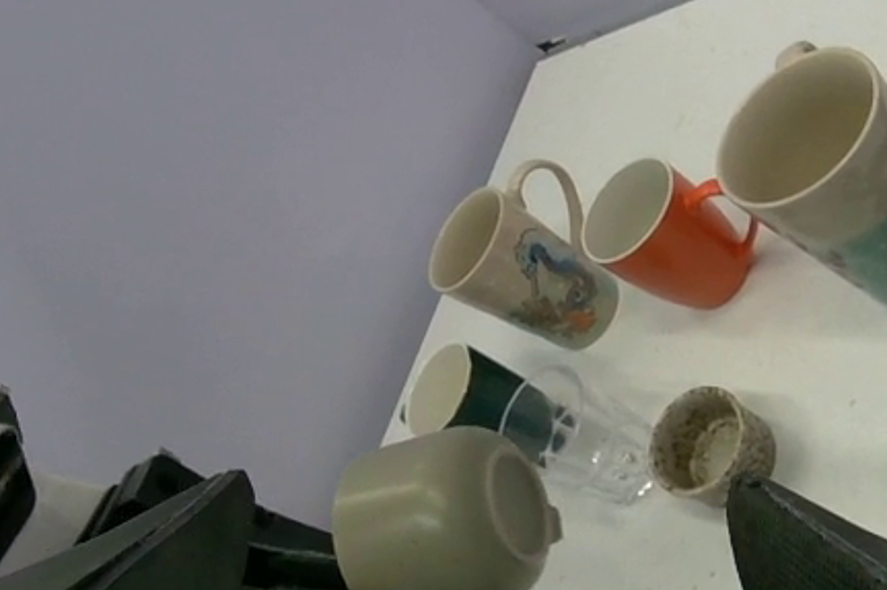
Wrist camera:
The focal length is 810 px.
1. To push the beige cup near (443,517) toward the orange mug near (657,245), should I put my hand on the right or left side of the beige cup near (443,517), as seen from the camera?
Left.
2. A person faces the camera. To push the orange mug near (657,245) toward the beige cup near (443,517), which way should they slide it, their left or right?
Right.
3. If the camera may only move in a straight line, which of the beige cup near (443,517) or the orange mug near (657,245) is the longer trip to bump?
The orange mug.
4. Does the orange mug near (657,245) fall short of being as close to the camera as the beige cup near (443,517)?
Yes.
